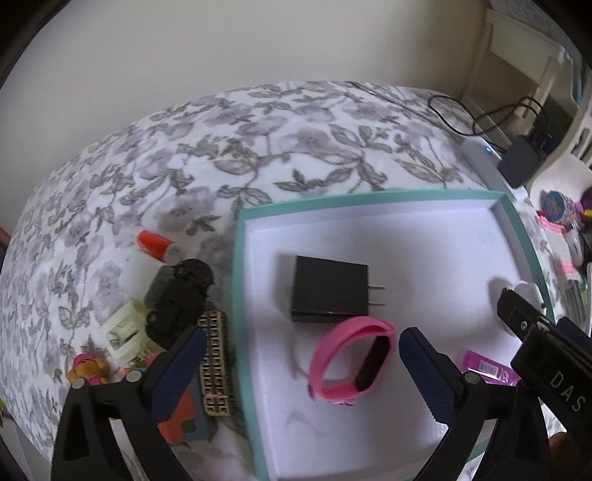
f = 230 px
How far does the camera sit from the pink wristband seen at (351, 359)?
roughly 5.8 in
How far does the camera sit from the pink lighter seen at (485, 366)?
roughly 4.7 in
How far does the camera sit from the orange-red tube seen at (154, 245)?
roughly 7.1 in
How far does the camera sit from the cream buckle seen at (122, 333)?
roughly 5.5 in
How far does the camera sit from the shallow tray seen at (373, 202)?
roughly 7.4 in
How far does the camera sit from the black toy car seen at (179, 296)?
roughly 6.1 in
